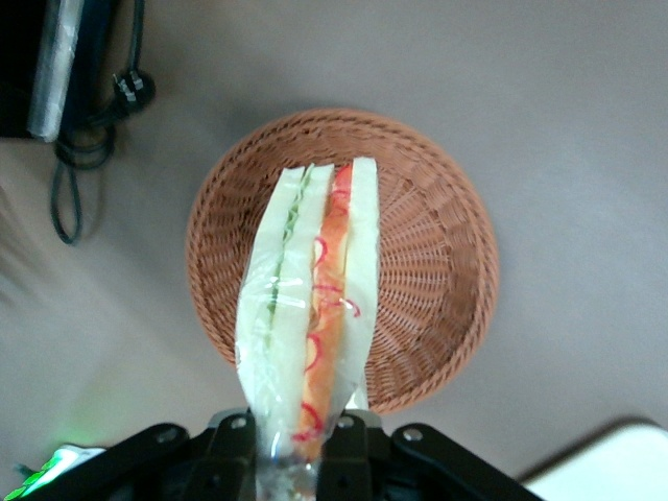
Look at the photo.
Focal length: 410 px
> Tell me the distance between the spot at 333,153 and the spot at 273,482.
A) 20 cm B) 13 cm C) 31 cm
C
> What's the depth of the spot at 547,181 in this frame?
A) 8 cm B) 36 cm C) 77 cm D) 17 cm
B
> Does the spot at 414,228 appear closer to the camera than the spot at 94,149 in this picture?
A) No B) Yes
B
